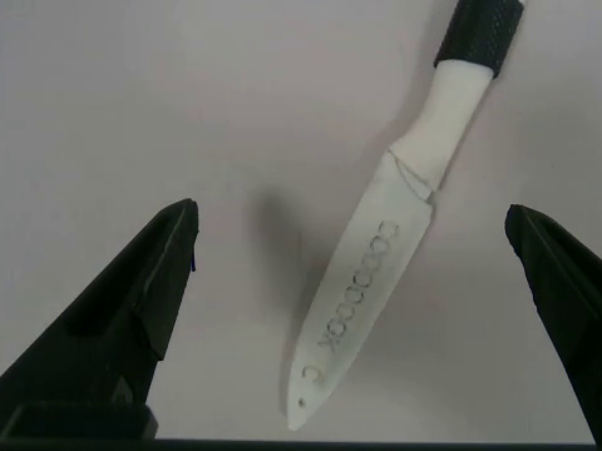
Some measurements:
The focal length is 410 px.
measured depth of pixel (x=222, y=158): 6.3 inches.
depth at pixel (x=110, y=92): 6.4 inches.
direct distance pixel (x=222, y=158)–pixel (x=109, y=149): 1.8 inches.
pixel (x=405, y=409) z distance from camera: 6.3 inches.
distance from camera to pixel (x=531, y=192): 5.9 inches.
estimated depth of pixel (x=179, y=356): 6.6 inches.
3D dist pixel (x=179, y=356) to pixel (x=531, y=192): 6.0 inches.
distance camera to pixel (x=497, y=432): 6.2 inches.
